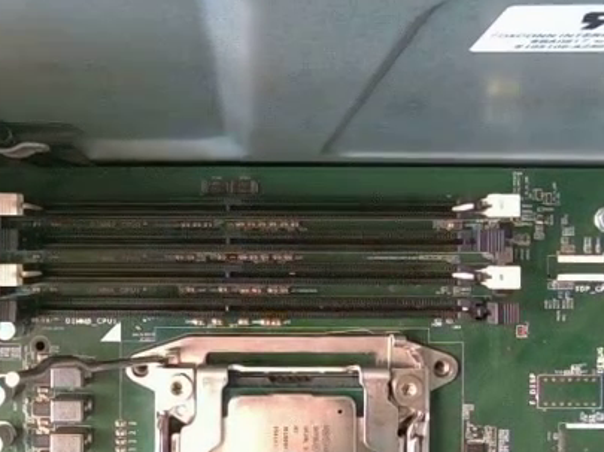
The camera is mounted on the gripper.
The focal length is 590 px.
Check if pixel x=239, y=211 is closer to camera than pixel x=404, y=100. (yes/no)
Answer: no
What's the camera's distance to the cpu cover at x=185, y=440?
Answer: approx. 17.3 centimetres
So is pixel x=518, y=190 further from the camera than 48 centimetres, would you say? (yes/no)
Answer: no
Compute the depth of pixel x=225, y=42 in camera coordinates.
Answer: approx. 8.9 centimetres
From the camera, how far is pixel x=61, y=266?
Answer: approx. 17.7 centimetres
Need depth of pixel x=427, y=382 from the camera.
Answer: approx. 18.2 centimetres
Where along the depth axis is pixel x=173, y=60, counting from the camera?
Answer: approx. 9.9 centimetres
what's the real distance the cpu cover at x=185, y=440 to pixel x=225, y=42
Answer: approx. 12.7 centimetres
